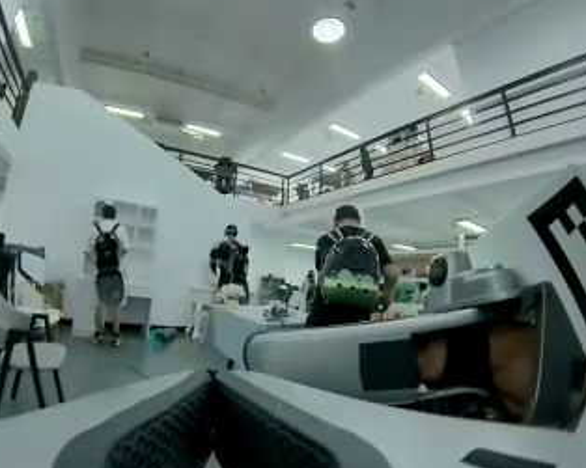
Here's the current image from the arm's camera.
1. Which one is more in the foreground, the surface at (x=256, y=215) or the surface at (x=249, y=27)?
the surface at (x=249, y=27)
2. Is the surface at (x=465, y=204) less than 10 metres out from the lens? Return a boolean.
true
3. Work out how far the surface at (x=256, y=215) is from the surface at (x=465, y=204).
4.39 metres
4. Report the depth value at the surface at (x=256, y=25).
5.18 metres
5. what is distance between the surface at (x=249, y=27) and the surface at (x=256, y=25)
0.17 metres
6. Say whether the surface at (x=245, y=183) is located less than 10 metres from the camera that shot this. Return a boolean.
true
